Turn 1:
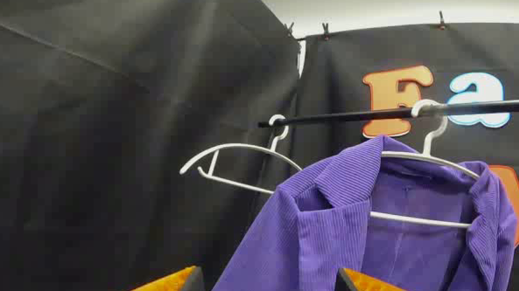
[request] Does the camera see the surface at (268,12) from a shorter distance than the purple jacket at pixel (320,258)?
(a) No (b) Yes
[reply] a
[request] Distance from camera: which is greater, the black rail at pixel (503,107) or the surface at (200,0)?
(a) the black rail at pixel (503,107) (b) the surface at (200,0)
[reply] b
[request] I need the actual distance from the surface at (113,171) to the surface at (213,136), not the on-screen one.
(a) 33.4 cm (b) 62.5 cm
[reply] a
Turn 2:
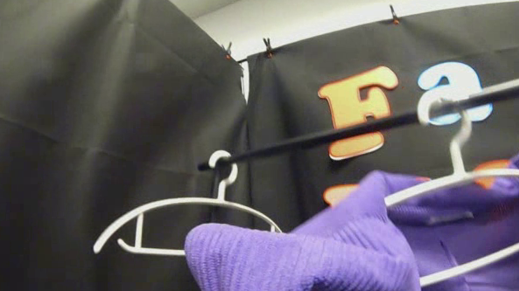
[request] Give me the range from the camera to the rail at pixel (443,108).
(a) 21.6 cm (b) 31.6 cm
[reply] a
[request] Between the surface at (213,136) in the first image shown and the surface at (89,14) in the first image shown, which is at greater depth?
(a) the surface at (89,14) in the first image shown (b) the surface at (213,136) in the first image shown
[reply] b
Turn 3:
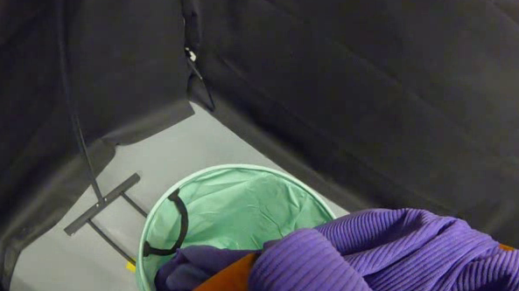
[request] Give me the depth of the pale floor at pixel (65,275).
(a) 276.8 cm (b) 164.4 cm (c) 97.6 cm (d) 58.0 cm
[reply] d
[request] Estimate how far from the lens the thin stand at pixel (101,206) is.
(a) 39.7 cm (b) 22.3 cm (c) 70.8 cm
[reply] c
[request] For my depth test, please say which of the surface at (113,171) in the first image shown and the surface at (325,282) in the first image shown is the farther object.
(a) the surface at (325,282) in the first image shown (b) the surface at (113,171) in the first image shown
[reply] b
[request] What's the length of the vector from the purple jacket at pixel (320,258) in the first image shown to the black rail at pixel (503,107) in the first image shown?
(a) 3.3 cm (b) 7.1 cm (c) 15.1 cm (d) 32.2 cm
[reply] d
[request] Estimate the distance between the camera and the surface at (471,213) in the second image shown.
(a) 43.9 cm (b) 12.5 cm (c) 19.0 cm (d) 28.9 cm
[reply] c
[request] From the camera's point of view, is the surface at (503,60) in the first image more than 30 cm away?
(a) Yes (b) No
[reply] a
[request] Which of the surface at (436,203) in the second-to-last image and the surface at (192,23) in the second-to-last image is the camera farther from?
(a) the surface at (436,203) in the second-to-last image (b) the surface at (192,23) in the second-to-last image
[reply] b
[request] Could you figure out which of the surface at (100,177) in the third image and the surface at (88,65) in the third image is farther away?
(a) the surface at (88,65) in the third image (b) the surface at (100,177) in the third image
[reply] b
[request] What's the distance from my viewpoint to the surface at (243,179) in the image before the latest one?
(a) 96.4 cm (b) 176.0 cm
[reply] a
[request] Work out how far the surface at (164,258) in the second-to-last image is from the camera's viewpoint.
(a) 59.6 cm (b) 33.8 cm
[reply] a
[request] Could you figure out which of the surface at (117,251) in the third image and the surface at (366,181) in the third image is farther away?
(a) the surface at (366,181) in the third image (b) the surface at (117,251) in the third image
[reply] a
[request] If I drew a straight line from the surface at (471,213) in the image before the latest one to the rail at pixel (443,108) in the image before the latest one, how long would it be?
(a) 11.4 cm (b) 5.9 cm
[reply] a
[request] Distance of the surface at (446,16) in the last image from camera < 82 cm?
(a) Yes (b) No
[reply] a
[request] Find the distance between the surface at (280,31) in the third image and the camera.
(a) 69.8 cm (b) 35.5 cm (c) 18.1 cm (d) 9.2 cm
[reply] a
